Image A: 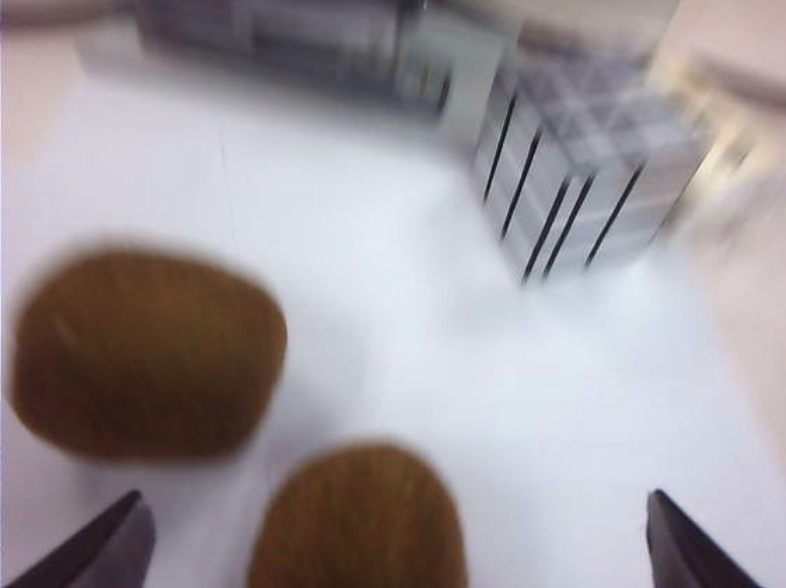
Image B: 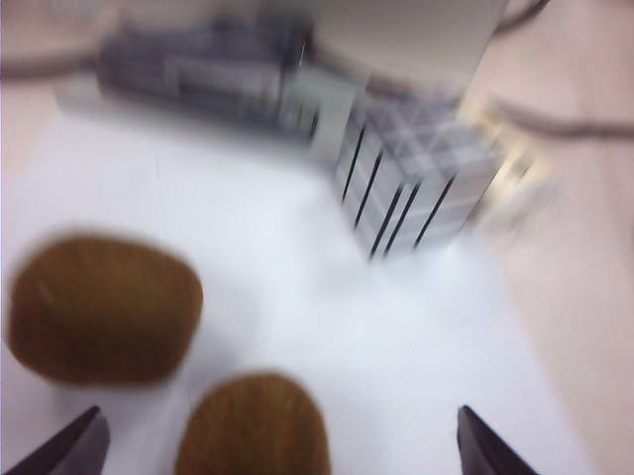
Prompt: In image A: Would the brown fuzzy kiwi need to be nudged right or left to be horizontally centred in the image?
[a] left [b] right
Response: b

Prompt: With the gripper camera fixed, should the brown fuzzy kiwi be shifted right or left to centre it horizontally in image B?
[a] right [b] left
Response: a

